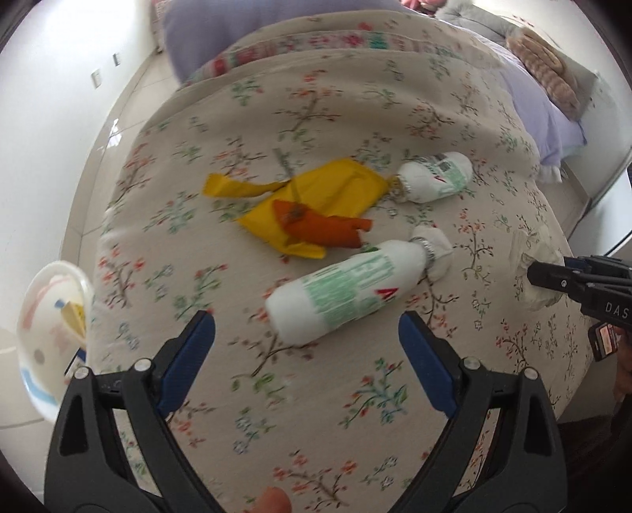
Would it be wrong to deny that the white tissue wad is to the right of the yellow wrapper, from the camera's perspective? -> yes
To get the white tissue wad out of the picture by the longest sideways route, do I slide it left or right? -> left
